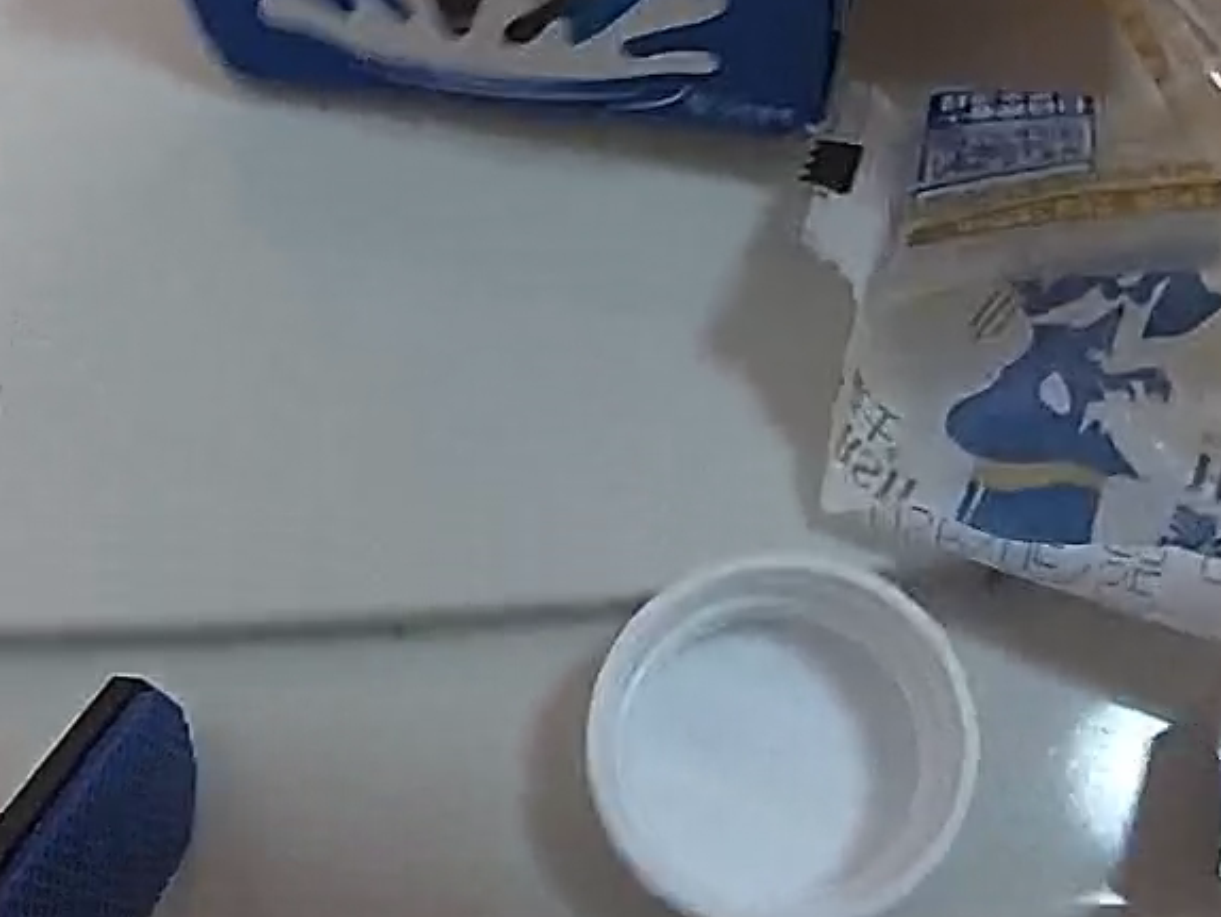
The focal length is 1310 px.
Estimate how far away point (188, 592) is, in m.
0.116
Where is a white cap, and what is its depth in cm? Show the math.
Position in the image: (777, 773)
Endpoints: (585, 777), (976, 721)
Span in the image = √((976 - 585)² + (777 - 721)²) = 395 px
Physical span ≈ 3.5 cm
Depth = focal length × physical span / span in the image = 1310 × 3.5 / 395 = 11.6 cm
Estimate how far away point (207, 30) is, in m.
0.131
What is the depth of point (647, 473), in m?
0.123
